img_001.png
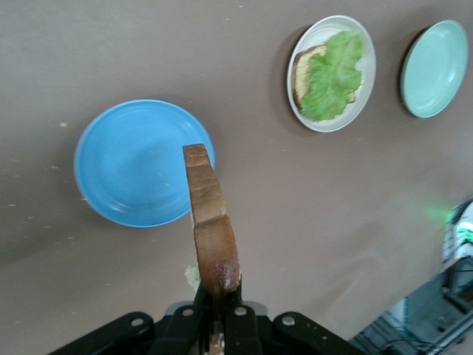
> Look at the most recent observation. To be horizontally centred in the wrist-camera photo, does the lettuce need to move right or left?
left
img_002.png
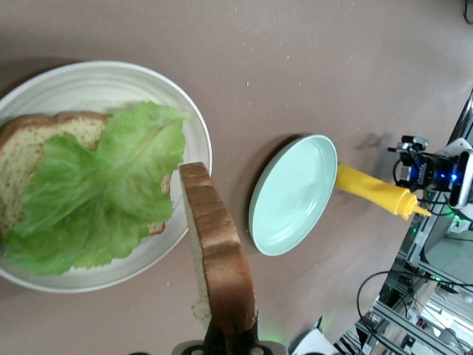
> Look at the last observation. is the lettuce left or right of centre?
left
